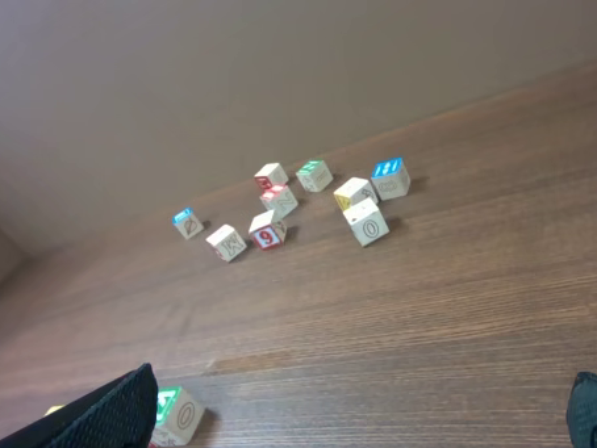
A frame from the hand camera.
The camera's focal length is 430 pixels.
1. How much reach is still needed along the approach axis to get level with the green-faced cube at (180, 409)? Don't use digits.
Sixteen centimetres.
2. sideways and vertical correction to aim the gripper at the green-faced cube at (180, 409)? Don't use digits.
Thirteen centimetres to the left, seventeen centimetres down.
